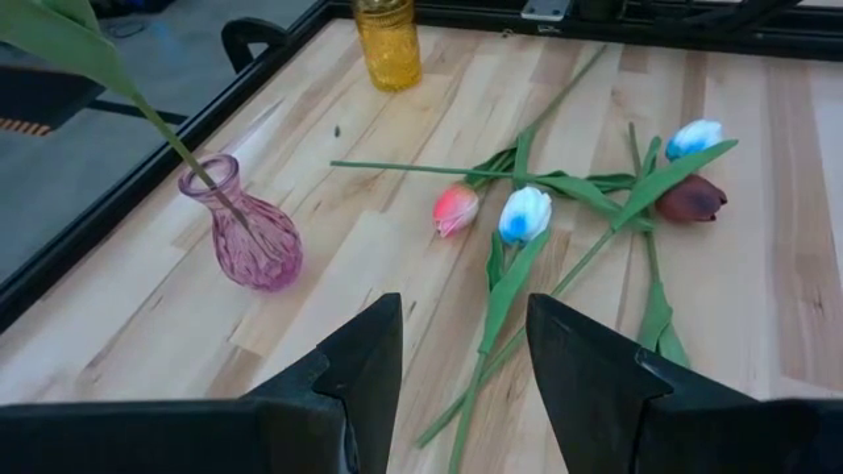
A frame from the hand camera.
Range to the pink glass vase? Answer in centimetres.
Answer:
30.0 cm
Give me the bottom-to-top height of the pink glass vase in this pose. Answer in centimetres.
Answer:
11.0 cm
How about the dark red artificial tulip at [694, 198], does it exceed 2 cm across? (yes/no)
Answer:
Yes
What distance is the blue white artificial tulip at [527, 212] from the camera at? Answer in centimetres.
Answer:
31.8 cm
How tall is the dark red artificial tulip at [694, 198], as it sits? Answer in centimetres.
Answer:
3.4 cm
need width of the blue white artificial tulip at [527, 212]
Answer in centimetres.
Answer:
3.8 cm
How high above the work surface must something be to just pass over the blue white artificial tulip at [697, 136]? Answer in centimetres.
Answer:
4.8 cm
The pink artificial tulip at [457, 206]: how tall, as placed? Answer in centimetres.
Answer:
3.3 cm
